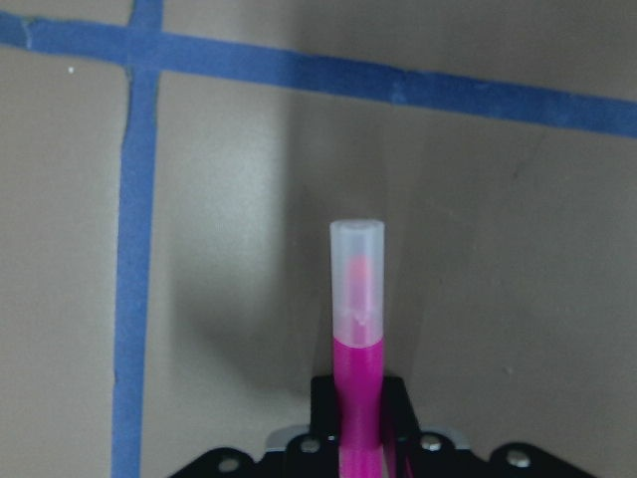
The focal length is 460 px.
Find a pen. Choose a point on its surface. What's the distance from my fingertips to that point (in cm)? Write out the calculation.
Where the fingertips would meet: pixel (357, 406), depth ≈ 16.0 cm
Pen: pixel (356, 238), depth ≈ 13.6 cm
Ahead = object depth − fingertip depth = 13.6 − 16.0 = -2.4 cm
Right of the fingertips ≈ -0.2 cm
Down from the fingertips ≈ -5.8 cm
Total distance = √(ahead² + right² + down²) = √((-2.4)² + (-0.2)² + (-5.8)²) = 6.3 cm
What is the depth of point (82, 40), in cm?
12.9
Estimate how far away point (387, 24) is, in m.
0.128
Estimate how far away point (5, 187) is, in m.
0.139
